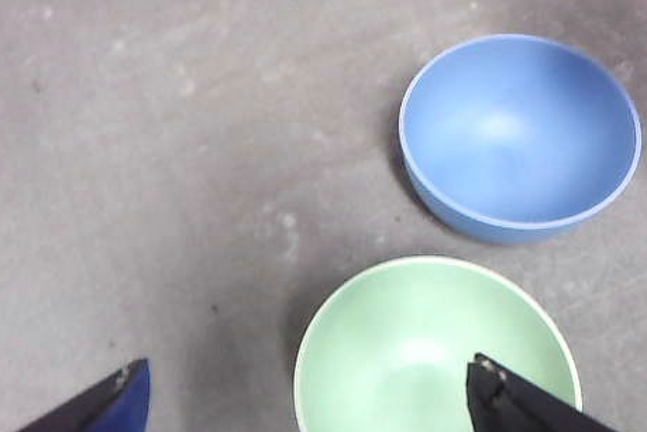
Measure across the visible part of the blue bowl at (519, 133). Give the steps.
Real size ≈ 15.2 cm
Edge pixels: (410, 178), (625, 92)
Size in pixels = √((625 − 410)² + (178 − 92)²) = 232 px
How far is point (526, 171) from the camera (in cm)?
47.1
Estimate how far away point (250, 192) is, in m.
0.497
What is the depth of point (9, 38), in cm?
59.4
